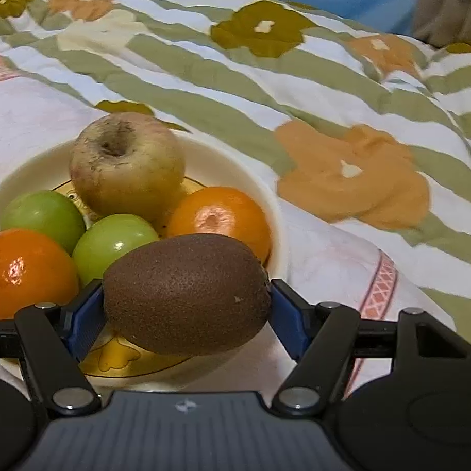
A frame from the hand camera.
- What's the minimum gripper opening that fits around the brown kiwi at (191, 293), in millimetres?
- 56 millimetres
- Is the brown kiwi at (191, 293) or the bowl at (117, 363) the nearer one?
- the brown kiwi
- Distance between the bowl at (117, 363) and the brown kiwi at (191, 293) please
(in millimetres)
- 100 millimetres
